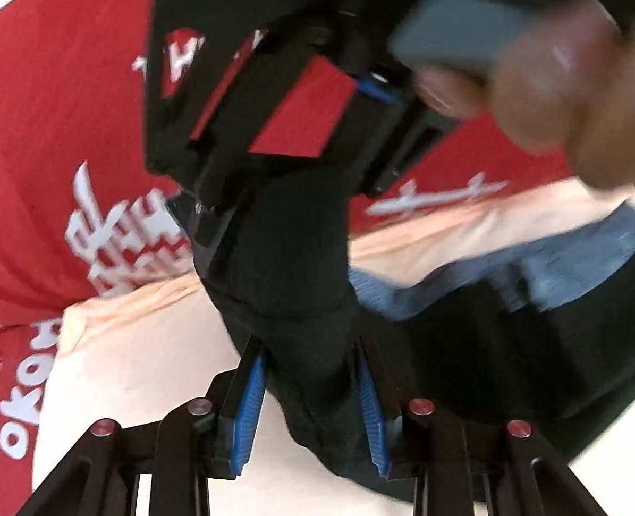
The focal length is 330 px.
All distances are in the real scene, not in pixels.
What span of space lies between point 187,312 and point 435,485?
0.378 m

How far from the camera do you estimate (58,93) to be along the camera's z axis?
228 millimetres

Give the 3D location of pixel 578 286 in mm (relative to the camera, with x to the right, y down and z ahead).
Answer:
(257, 28, 247)

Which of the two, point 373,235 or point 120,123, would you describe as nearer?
point 120,123

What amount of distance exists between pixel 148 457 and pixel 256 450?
23.1cm

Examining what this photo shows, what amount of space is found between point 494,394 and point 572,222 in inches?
9.12

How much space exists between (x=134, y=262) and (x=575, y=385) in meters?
0.471

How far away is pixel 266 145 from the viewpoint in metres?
0.287

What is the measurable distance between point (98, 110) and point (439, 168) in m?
0.344

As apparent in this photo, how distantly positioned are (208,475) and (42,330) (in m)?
0.602

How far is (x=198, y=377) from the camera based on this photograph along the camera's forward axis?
0.317 meters

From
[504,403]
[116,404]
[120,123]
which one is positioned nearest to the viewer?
[504,403]

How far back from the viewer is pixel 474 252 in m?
0.331

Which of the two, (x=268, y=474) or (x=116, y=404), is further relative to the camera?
(x=116, y=404)

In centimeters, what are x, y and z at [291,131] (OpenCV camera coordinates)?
(-2.3, -11.4, 28.1)

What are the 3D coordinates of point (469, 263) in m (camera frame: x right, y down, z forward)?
(0.149, 0.005, 0.299)

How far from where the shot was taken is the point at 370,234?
364mm

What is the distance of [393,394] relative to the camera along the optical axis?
0.082 metres

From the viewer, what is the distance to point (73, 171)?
0.916ft

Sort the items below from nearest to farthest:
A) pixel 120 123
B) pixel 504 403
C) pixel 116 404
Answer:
1. pixel 504 403
2. pixel 120 123
3. pixel 116 404

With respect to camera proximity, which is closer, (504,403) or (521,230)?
(504,403)

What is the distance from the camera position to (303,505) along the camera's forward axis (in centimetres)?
21.8

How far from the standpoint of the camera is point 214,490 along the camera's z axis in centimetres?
23.3
